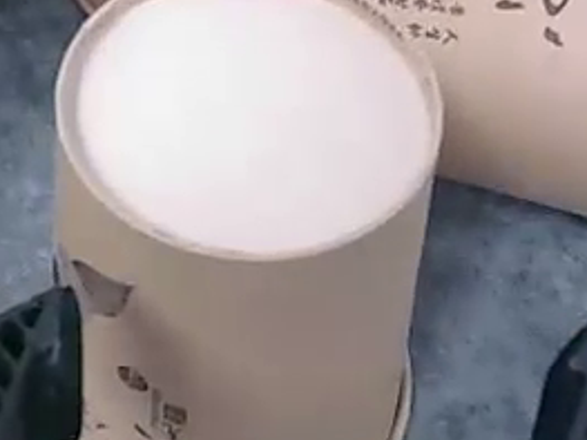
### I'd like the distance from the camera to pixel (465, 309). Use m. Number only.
0.215

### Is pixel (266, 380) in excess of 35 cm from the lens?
No

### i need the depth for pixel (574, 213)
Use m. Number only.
0.229

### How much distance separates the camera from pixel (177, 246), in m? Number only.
0.131

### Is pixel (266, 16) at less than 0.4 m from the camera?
Yes

